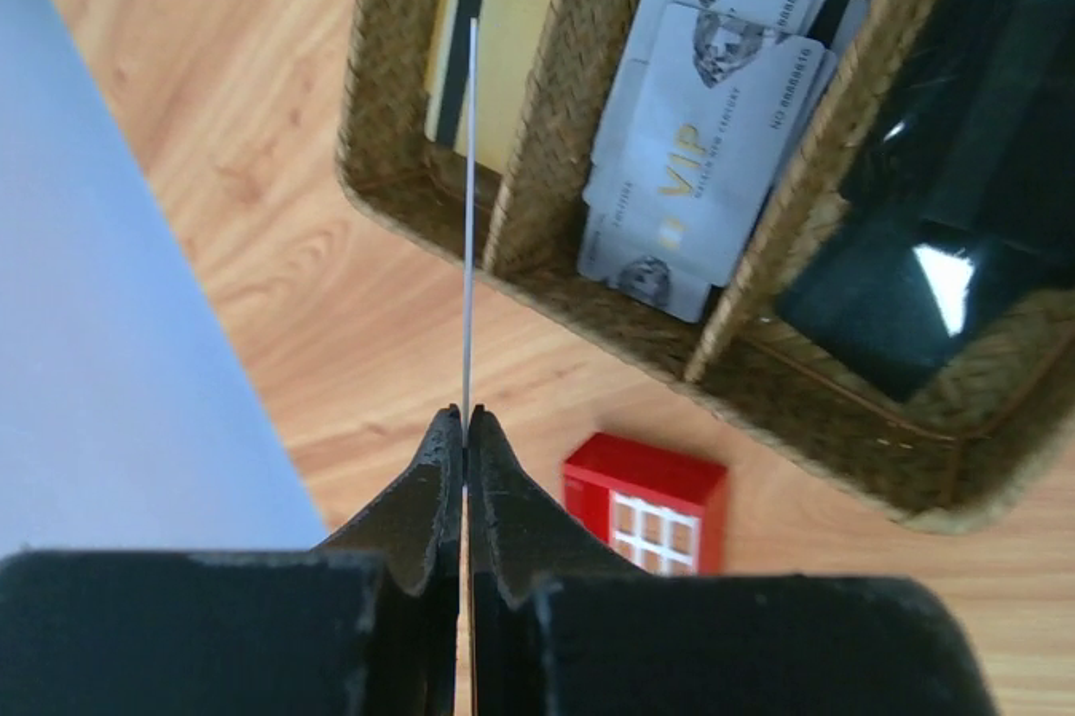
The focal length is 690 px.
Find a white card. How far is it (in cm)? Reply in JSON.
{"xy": [728, 86], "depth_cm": 22.5}
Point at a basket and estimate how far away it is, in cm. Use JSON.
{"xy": [938, 456], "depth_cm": 22.0}
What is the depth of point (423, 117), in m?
0.32
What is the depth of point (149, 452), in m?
0.50
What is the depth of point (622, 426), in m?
0.32
